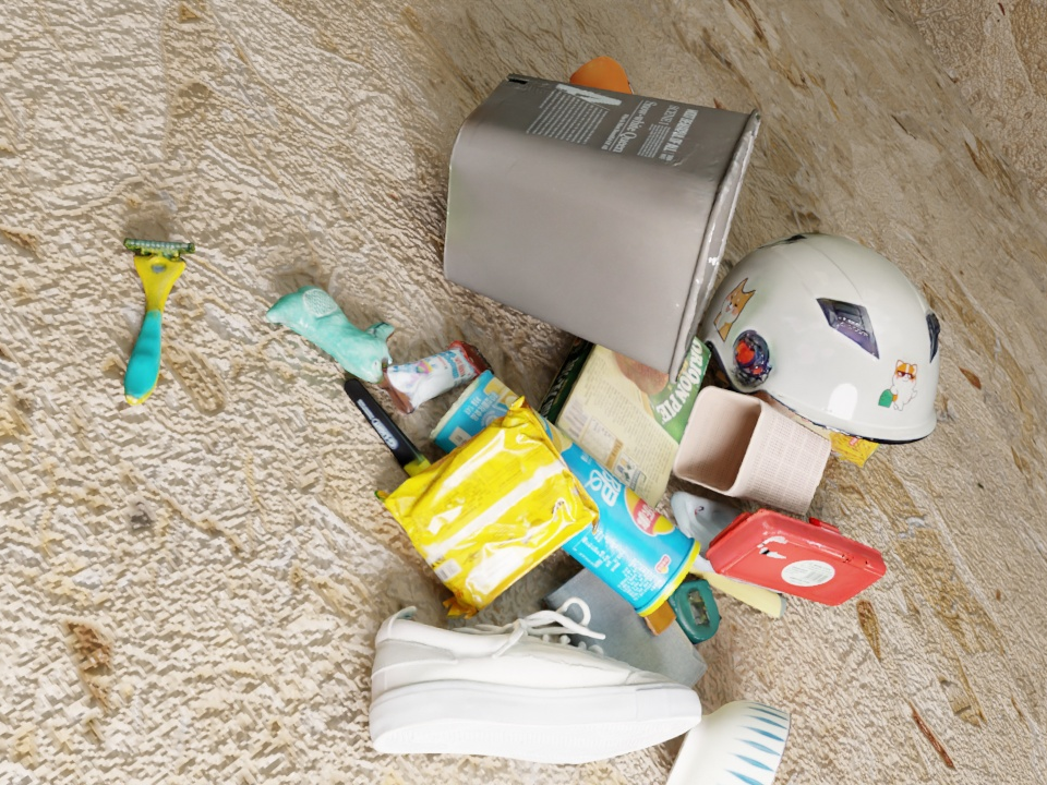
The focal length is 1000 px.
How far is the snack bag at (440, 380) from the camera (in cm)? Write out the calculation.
Edges: (389, 395), (475, 348)
Actual size parallel to the image plane ≈ 7.6 cm
Size in the image = √((475 − 389)² + (395 − 348)²) = 98 px
Depth = focal length × actual size / size in the image = 1000 × 7.6 / 98 = 77.6 cm
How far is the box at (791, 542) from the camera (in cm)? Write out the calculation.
Edges: (672, 511), (886, 570)
Actual size parallel to the image plane ≈ 20.5 cm
Size in the image = √((886 − 672)² + (570 − 511)²) = 222 px
Depth = focal length × actual size / size in the image = 1000 × 20.5 / 222 = 92.3 cm
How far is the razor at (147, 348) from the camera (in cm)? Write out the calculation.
Edges: (142, 239), (142, 402)
Actual size parallel to the image plane ≈ 10.2 cm
Size in the image = 402 − 239 = 163 px
Depth = focal length × actual size / size in the image = 1000 × 10.2 / 163 = 62.6 cm
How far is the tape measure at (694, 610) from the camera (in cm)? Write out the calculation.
Edges: (684, 580), (709, 639)
Actual size parallel to the image plane ≈ 5.5 cm
Size in the image = √((709 − 684)² + (639 − 580)²) = 64 px
Depth = focal length × actual size / size in the image = 1000 × 5.5 / 64 = 85.9 cm
